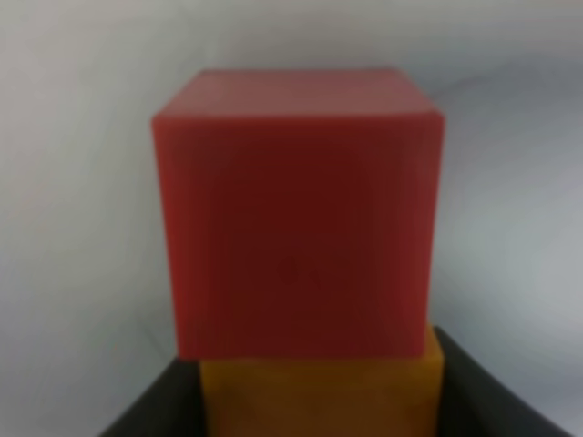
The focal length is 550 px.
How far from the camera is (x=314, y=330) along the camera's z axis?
8.7 cm

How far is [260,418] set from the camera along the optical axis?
10.1cm

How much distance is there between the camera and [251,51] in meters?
0.109

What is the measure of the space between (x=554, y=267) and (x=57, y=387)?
0.360ft

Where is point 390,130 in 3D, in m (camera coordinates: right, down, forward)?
(0.014, -0.012, 0.074)

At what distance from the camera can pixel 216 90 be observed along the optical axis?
0.297ft

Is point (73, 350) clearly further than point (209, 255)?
Yes

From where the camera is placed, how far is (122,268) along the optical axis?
0.421 ft

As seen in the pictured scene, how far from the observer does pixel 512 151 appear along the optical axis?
119mm

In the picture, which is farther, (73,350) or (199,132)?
(73,350)

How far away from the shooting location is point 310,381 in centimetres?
9.8

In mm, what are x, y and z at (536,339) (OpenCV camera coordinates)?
(48, 23, 108)

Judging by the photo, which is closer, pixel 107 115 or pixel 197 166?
pixel 197 166

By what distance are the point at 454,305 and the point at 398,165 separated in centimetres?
7.0

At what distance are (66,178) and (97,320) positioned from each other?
0.119ft

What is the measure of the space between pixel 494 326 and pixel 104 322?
9.6 centimetres

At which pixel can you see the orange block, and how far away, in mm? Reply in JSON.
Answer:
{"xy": [319, 391], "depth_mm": 99}

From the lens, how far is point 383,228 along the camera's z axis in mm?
80
